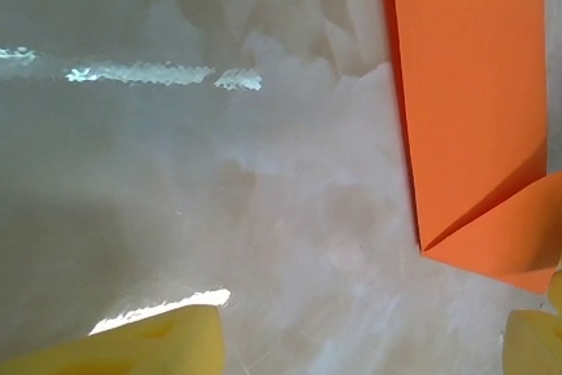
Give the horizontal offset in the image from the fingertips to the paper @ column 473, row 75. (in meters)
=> right: 0.038
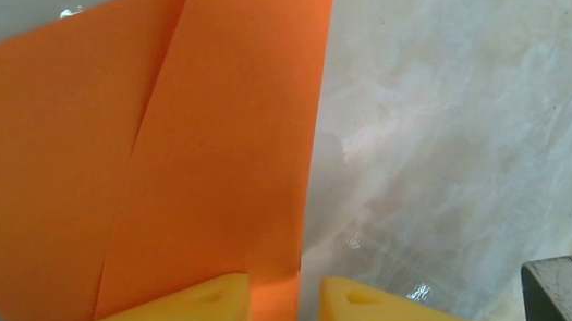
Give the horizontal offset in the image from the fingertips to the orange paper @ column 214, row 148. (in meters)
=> left: 0.013
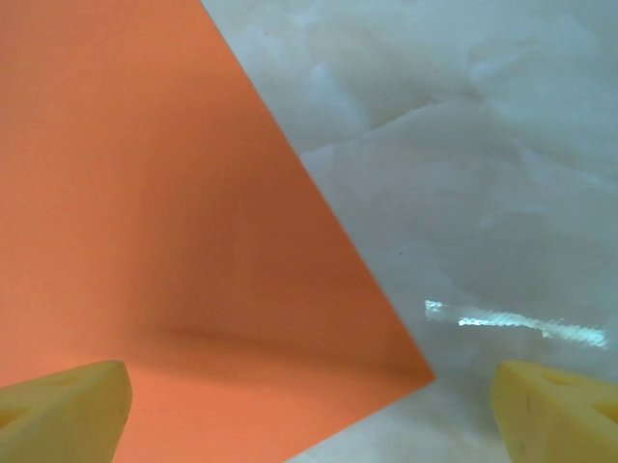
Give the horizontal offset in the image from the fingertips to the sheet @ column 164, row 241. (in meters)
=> left: 0.045
